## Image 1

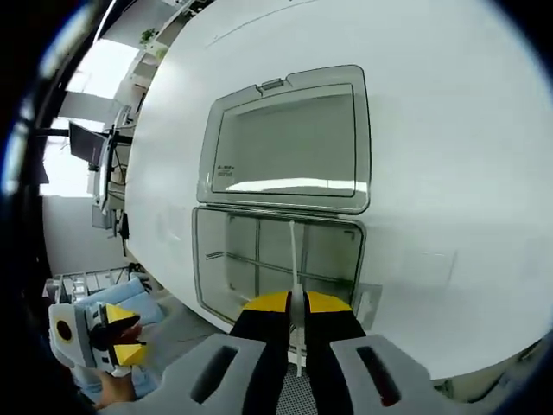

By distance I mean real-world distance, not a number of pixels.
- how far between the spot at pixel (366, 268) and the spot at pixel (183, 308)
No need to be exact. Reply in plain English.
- It's about 34 cm.
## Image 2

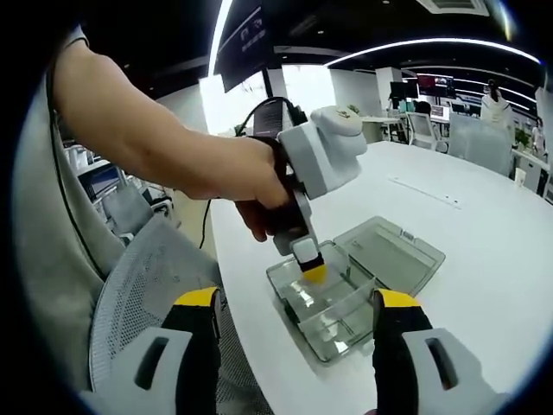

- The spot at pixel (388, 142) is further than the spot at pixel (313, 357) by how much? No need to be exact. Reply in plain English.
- It's 92 cm deeper.
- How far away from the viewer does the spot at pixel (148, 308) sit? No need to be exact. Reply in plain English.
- Estimated at 16 cm.
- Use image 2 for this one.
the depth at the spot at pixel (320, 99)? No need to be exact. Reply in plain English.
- It's roughly 435 cm from the lens.
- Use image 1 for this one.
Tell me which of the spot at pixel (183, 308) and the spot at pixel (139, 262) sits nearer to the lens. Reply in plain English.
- The spot at pixel (183, 308) is nearer the lens.
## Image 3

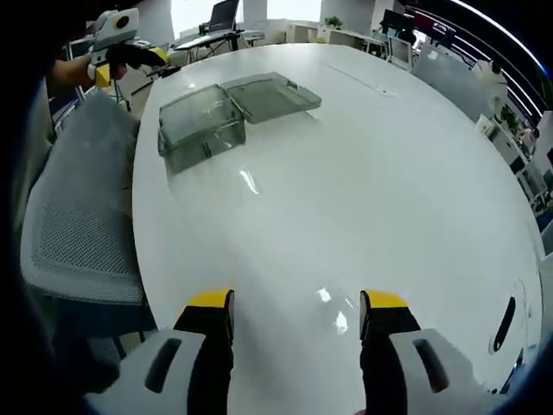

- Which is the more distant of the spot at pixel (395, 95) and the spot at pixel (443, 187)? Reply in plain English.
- The more distant is the spot at pixel (395, 95).
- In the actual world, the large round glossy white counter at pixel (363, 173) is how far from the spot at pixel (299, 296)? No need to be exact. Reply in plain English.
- Best guess: 16 cm.
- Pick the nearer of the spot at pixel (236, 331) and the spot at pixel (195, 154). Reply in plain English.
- The spot at pixel (236, 331) is nearer.
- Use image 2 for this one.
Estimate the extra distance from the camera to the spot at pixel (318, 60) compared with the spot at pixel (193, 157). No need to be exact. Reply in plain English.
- Looks like 357 cm.
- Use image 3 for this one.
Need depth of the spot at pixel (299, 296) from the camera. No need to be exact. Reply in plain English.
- Looks like 15 cm.
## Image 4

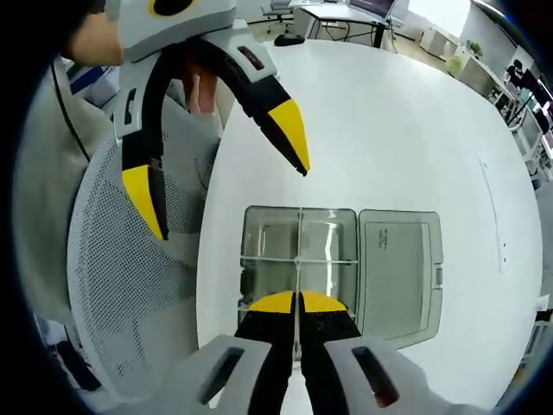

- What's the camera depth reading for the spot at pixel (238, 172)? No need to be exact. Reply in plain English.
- Maybe 26 cm.
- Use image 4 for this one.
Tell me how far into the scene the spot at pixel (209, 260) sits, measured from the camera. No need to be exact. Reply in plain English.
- I'd say 22 cm.
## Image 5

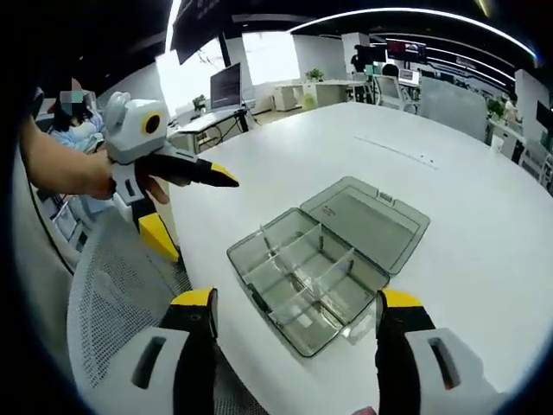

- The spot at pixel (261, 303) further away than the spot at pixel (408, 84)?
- no
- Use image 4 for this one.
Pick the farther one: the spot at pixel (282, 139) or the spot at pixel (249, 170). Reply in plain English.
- Looks like the spot at pixel (249, 170).
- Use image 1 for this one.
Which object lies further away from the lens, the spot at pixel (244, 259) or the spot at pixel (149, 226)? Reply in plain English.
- The spot at pixel (149, 226) is the more distant one.
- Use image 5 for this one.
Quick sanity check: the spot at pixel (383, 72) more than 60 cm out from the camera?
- yes
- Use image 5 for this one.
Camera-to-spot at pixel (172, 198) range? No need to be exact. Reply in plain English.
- It's about 45 cm away.
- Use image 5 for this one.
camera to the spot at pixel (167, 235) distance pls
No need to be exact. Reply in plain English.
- 13 cm from the camera.
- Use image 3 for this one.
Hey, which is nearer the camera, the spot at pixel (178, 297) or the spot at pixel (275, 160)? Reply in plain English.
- the spot at pixel (178, 297)
